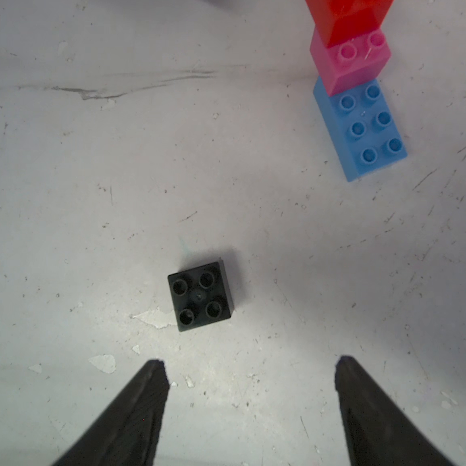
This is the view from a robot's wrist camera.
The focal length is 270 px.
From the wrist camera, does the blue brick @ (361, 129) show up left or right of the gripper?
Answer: Horizontally, the blue brick @ (361, 129) is offset from the gripper to the right.
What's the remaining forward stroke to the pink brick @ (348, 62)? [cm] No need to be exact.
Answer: Counting only the direction the gripper points, the pink brick @ (348, 62) is ahead of the jaw tips by 10 centimetres.
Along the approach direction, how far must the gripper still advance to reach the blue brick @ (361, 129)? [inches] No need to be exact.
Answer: The forward offset of the blue brick @ (361, 129) from the gripper's fingertips along the gripper's pointing direction is 4 inches.
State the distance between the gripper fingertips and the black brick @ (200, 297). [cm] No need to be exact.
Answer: Right now, the black brick @ (200, 297) is 7 centimetres from the gripper tips.
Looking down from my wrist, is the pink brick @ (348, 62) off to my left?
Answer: no
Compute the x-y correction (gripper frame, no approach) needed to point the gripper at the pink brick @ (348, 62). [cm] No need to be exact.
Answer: The in-plane displacement from the gripper axis to the pink brick @ (348, 62) amounts to 5 centimetres right and 9 centimetres up.
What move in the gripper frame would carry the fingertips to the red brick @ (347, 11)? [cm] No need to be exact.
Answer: The hand-frame displacement from the fingertips to the red brick @ (347, 11) is 5 centimetres right, 11 centimetres up and 10 centimetres forward.
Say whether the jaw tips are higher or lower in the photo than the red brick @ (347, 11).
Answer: The jaw tips are lower in the photo.
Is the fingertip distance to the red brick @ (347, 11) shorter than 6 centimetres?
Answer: no
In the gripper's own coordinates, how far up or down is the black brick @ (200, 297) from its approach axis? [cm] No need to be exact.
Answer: The gripper's vertical error to the black brick @ (200, 297), expressed in its own frame, is 2 centimetres down.
